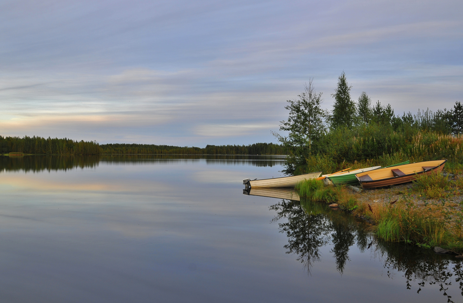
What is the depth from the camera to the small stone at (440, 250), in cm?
818.8
